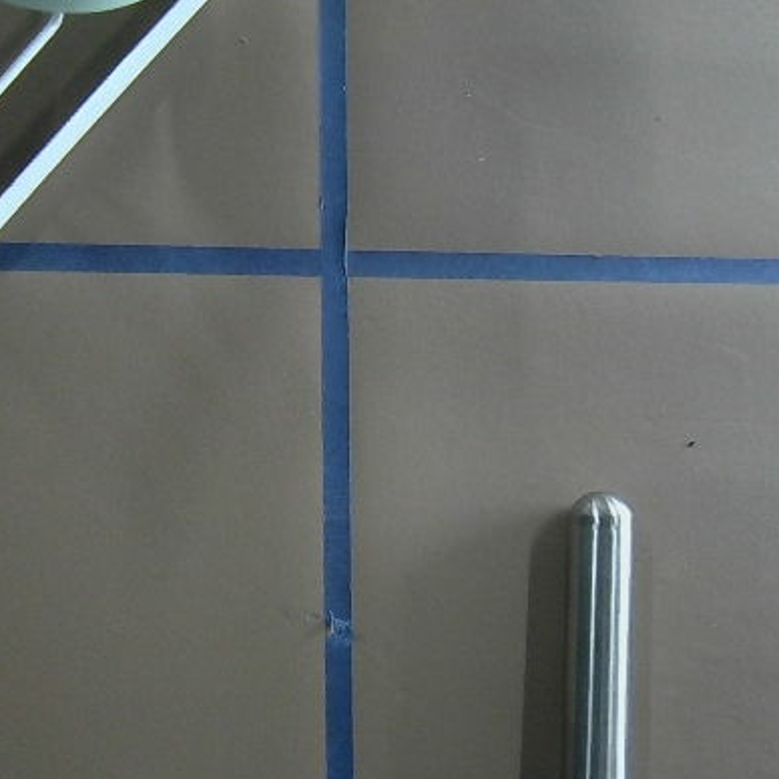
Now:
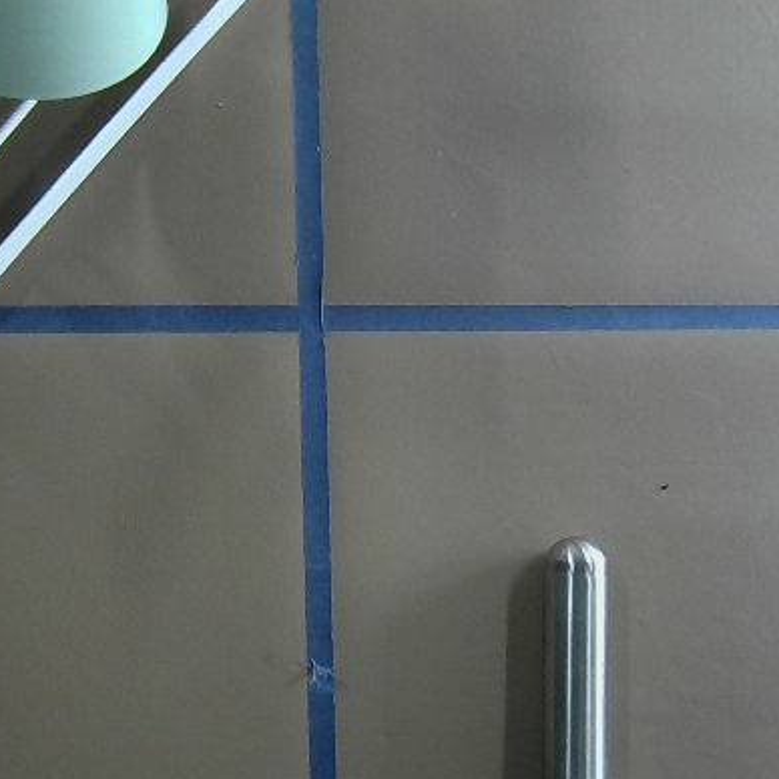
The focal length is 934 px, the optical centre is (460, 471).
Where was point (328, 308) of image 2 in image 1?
[351, 252]
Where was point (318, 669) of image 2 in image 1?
[336, 622]
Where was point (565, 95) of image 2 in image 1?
[597, 39]
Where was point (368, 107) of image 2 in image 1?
[396, 46]
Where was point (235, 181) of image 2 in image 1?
[259, 119]
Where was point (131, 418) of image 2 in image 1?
[148, 361]
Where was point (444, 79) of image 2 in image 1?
[474, 19]
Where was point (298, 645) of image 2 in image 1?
[316, 597]
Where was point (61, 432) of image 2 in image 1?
[76, 374]
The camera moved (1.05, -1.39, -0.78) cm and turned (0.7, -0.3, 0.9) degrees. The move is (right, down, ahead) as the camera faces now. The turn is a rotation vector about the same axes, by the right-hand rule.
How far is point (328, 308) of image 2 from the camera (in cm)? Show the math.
Same point in image 1: (351, 252)
Lens distortion: small
Without the rotation = (351, 252) rotated by (-0.7, 0.3, -0.9) degrees = (353, 266)
Shift in y = 266 - 308 = -42 px
Pixels from centre = 266 - 471 = -205 px
Depth = (focal length * move down - pixels from centre * move ahead) / shift = (934 * (-1.39) - (-205) * (-0.78)) / (-42) = (-1298.26 - 159.9) / (-42) = -1458.16 / (-42) = 34.7 cm
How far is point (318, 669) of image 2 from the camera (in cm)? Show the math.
Same point in image 1: (336, 622)
Lens distortion: small
Without the rotation = (336, 622) rotated by (-0.7, 0.3, -0.9) degrees = (343, 636)
Shift in y = 636 - 669 = -33 px
Pixels from centre = 636 - 471 = 165 px
Depth = (focal length * move down - pixels from centre * move ahead) / shift = (934 * (-1.39) - 165 * (-0.78)) / (-33) = (-1298.26 - (-128.7)) / (-33) = -1169.56 / (-33) = 35.4 cm
